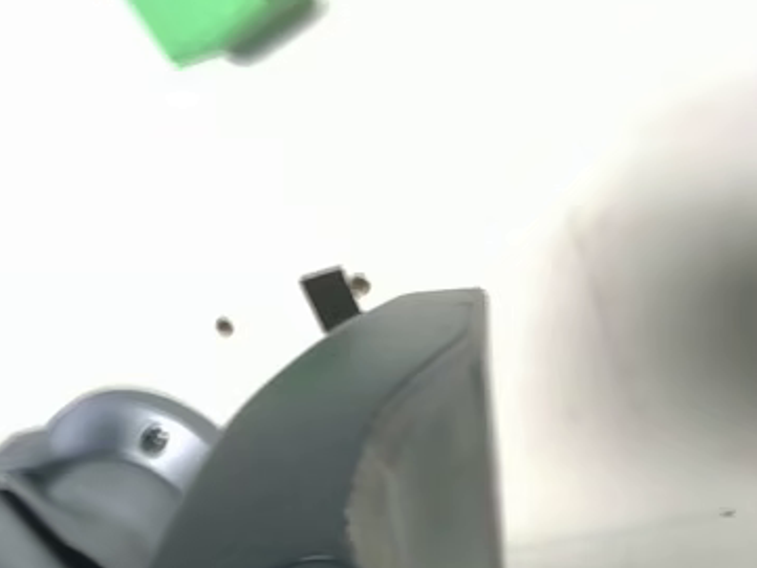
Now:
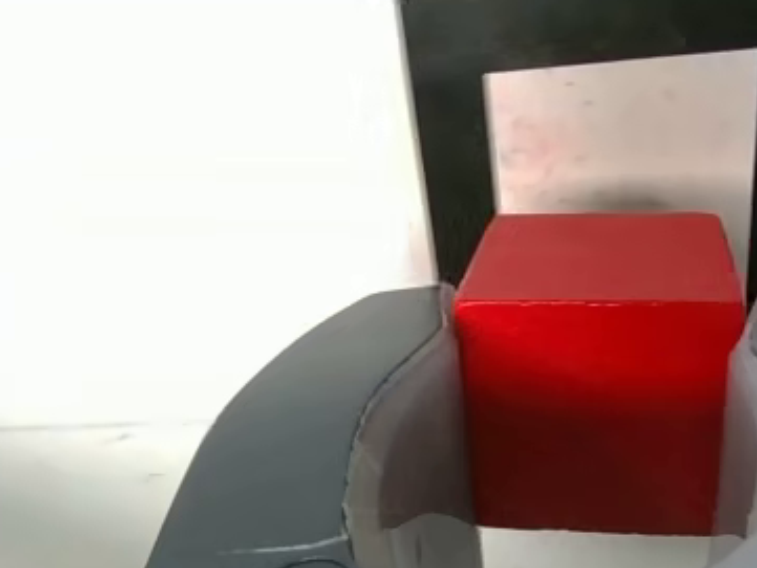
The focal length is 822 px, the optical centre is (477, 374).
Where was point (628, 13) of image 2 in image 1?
out of view
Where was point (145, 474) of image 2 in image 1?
[622, 565]
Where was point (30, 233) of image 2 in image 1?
[561, 416]
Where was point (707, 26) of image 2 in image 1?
out of view
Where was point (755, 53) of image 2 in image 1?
out of view
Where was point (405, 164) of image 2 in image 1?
out of view
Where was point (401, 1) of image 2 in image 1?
out of view
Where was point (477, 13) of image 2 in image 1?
out of view
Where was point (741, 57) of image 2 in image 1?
out of view
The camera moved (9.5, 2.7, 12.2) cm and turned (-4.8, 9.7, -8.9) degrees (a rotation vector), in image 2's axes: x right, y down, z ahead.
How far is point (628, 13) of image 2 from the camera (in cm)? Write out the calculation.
Match in image 1: out of view, so can't triangulate
Depth by eye ≈ 17.7 cm
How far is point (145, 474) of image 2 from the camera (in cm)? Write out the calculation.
Match in image 1: (622, 565)
Lens distortion: small
Corrected for the turn = (622, 565) rotated by (4.8, -9.7, 8.9) degrees = (456, 501)
Parallax in x = 456 − 145 = 311 px
Pixels from centre = 456 − 477 = -21 px
Depth = (focal length × move right − pixels from centre × move ahead) ÷ parallax = (822 × 9.5 − (-21) × 12.2) ÷ 311 = (7809 − (-256.2)) ÷ 311 = 8065.2 ÷ 311 = 25.9 cm
